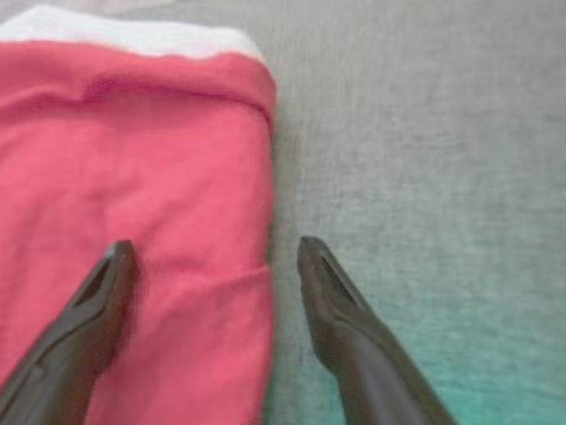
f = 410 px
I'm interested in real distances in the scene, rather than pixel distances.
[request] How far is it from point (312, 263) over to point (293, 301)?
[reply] around 0.5 inches
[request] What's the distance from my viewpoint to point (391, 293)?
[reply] around 4.2 inches
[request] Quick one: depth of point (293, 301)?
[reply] around 4.2 inches
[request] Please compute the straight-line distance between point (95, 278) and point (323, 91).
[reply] around 4.3 inches
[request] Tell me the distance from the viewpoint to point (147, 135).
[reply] around 4.6 inches
